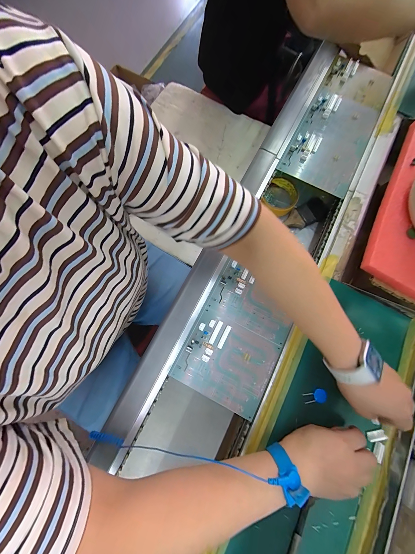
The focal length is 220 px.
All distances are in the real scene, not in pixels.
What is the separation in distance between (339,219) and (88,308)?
44.8cm

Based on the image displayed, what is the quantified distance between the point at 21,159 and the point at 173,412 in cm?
43.9

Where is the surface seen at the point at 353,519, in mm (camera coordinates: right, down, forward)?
(204, 339, 302)

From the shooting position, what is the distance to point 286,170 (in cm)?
44.2

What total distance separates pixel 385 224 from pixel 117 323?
459 mm

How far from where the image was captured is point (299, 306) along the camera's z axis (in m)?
0.281

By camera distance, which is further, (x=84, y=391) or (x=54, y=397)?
(x=84, y=391)

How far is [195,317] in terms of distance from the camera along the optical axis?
1.179ft

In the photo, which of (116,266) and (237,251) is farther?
(237,251)

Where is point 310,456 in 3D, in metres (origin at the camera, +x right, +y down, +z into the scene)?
(0.126, 0.220, 0.264)

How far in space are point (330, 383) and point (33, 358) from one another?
1.281 ft

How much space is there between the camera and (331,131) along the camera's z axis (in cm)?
45.9

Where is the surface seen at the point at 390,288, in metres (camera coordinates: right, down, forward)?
(0.308, 0.019, 0.362)

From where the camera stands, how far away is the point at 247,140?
0.730 m

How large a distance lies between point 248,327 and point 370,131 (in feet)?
1.587

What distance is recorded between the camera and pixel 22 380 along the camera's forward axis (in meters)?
0.196

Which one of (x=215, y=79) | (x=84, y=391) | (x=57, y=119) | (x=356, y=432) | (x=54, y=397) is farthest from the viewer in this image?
(x=215, y=79)

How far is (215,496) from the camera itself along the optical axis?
0.230 m

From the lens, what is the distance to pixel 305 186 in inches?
19.89

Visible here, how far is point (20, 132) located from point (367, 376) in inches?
15.37

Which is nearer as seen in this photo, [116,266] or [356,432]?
[116,266]

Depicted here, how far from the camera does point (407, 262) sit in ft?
1.163

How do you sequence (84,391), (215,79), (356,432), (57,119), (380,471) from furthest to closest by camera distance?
1. (215,79)
2. (84,391)
3. (380,471)
4. (356,432)
5. (57,119)
